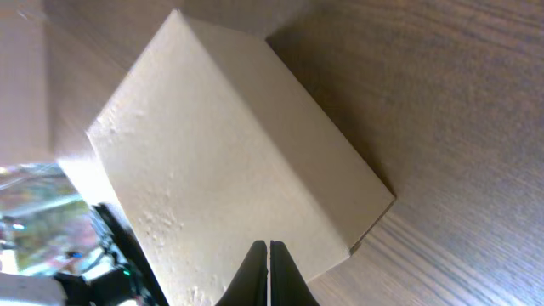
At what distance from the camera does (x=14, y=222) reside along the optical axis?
7.021 ft

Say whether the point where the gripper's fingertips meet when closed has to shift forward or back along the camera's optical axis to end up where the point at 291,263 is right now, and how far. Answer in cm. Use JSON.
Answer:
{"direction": "back", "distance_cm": 2.0}

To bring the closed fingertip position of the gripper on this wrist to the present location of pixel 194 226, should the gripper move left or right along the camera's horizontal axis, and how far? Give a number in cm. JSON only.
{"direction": "left", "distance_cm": 5.0}

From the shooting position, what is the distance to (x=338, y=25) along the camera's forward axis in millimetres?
223

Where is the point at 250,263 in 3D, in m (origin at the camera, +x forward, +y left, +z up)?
(0.074, 0.005, -0.030)

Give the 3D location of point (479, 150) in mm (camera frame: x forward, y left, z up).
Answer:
(179, -138, 1)

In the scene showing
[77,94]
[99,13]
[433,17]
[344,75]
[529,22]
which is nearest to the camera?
[529,22]

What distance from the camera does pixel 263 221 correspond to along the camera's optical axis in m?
0.160

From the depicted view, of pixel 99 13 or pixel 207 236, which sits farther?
pixel 99 13

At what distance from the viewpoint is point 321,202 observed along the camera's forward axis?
148 mm

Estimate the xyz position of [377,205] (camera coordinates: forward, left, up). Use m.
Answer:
(0.190, -0.075, -0.037)

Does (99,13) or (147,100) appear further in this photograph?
(99,13)

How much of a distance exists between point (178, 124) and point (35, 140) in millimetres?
847

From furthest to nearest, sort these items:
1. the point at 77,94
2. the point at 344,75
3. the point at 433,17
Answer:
the point at 77,94 > the point at 344,75 > the point at 433,17

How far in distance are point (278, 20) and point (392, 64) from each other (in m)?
0.115

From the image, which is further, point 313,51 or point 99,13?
point 99,13

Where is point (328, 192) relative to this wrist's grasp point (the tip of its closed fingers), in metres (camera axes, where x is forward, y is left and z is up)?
(0.065, -0.034, 0.011)

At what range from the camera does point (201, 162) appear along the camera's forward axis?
0.181m

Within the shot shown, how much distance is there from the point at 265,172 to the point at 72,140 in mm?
710

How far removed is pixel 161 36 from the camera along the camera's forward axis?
19.7 cm

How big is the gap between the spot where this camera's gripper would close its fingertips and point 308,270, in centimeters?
6.5

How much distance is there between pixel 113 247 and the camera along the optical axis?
52.9 centimetres

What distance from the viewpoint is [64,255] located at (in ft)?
7.954

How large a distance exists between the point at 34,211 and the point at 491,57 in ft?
9.653

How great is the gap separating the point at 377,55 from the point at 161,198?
0.632ft

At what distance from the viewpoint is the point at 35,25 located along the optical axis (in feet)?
2.250

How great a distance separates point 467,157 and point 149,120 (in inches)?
8.83
